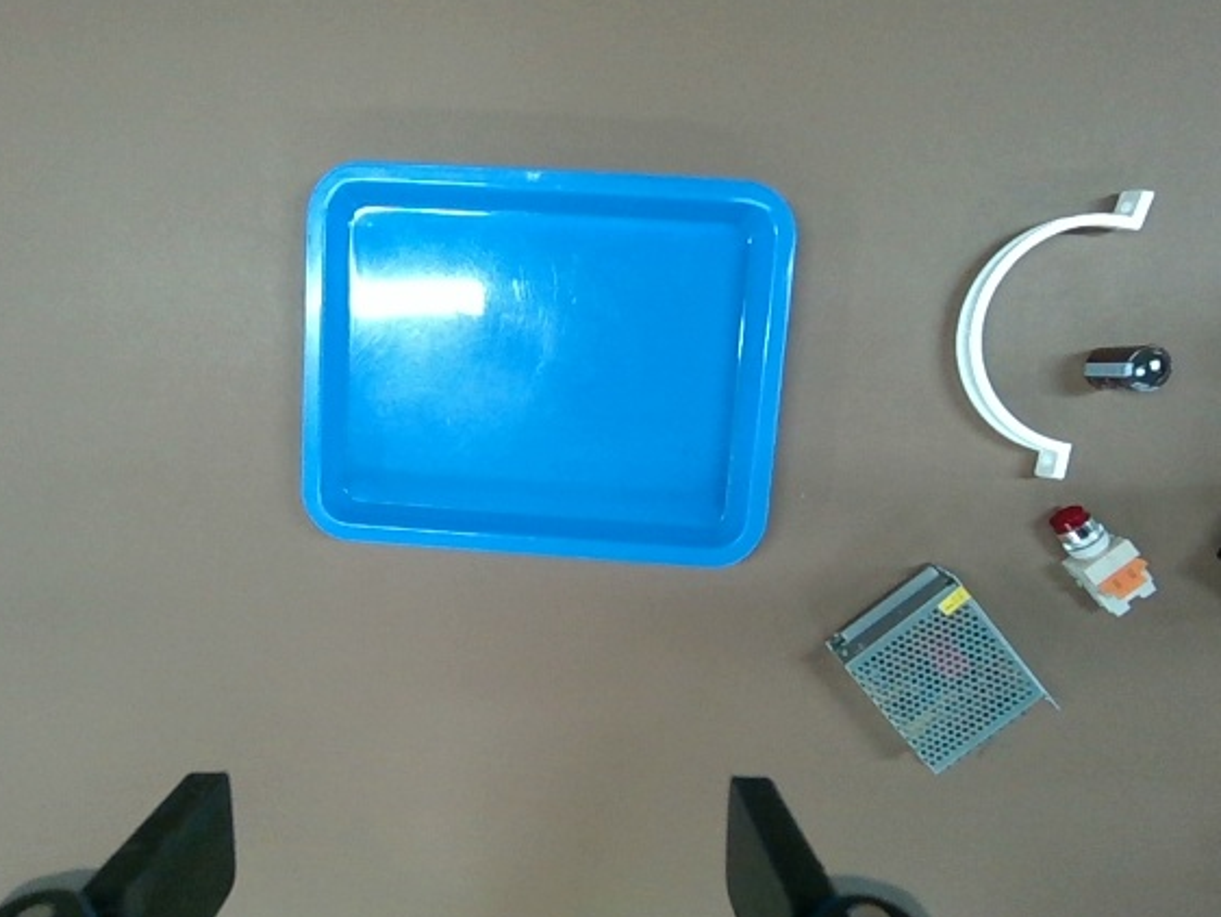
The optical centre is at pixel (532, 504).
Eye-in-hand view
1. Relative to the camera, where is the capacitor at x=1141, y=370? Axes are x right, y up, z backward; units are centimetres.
(39.9, 8.8, -54.7)
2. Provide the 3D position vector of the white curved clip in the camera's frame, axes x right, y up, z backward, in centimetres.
(39.9, 19.8, -55.7)
